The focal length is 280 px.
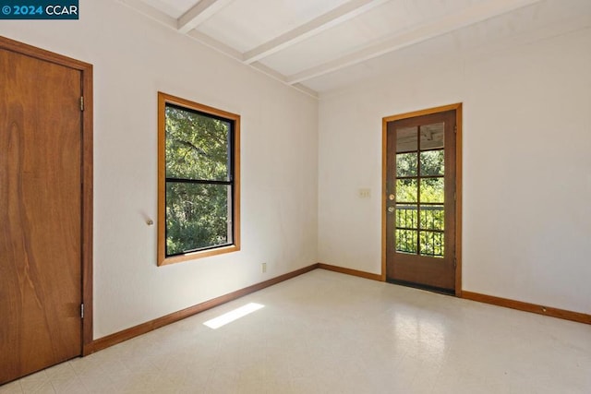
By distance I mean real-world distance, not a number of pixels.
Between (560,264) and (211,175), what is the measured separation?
11.6 ft

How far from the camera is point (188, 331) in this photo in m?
2.38

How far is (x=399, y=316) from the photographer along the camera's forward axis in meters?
2.71

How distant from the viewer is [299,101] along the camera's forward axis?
4.09 metres

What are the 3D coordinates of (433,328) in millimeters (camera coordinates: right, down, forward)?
(1209, 1157, 2438)

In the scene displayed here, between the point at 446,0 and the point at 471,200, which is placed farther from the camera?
the point at 471,200

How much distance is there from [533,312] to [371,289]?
158cm

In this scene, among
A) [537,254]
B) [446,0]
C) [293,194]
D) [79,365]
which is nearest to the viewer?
[79,365]

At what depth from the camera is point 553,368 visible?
187 cm

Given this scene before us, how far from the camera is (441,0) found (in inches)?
90.0

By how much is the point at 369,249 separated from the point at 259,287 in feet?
5.26

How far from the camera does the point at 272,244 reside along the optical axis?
3.63m

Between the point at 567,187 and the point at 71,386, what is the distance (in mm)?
4217

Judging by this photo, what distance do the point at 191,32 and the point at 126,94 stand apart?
926 mm

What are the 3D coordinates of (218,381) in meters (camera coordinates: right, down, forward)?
(-0.48, 1.16, 1.74)

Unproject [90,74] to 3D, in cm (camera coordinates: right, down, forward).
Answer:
(-151, -91, 206)

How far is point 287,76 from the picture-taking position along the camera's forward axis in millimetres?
3773

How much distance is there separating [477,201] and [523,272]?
2.68 ft

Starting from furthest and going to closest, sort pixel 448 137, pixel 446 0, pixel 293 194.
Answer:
pixel 293 194 > pixel 448 137 > pixel 446 0

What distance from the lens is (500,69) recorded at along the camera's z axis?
9.62 feet

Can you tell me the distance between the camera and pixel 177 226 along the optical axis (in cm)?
265
